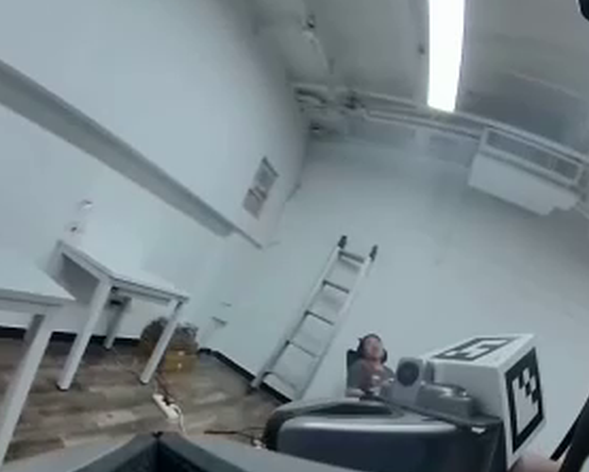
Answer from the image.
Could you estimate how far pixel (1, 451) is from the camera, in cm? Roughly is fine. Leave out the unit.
59
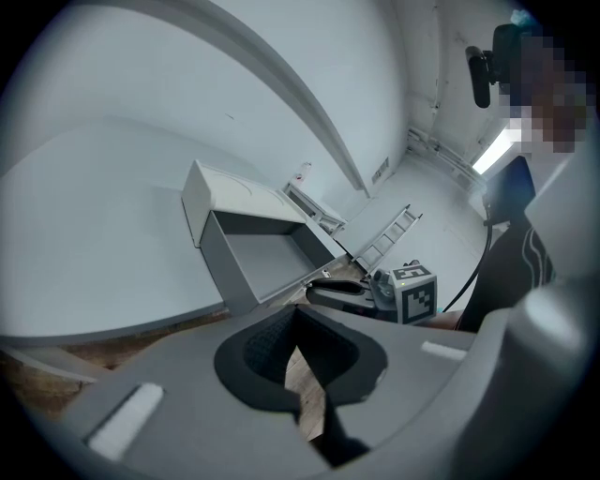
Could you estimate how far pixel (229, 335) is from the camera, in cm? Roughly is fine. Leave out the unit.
7
